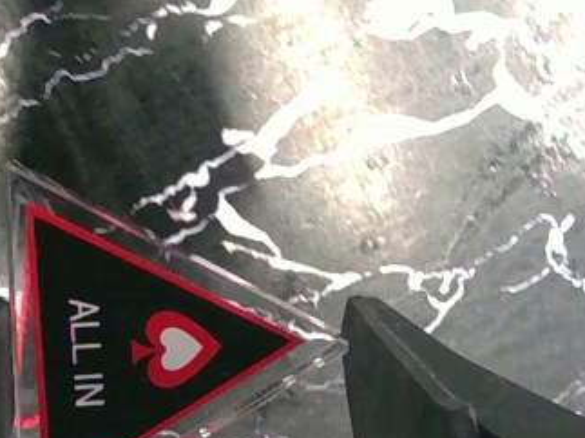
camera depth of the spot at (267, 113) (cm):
19
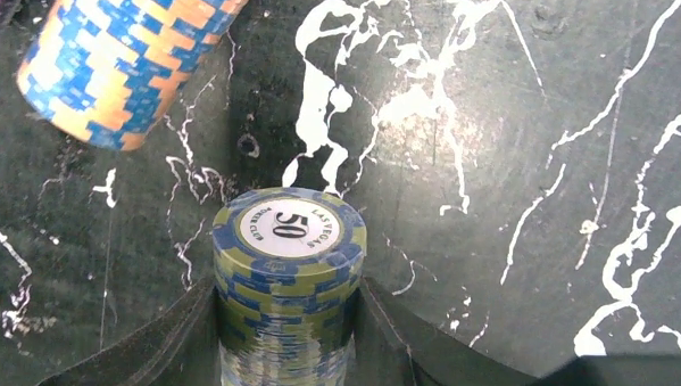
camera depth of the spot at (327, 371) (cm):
13
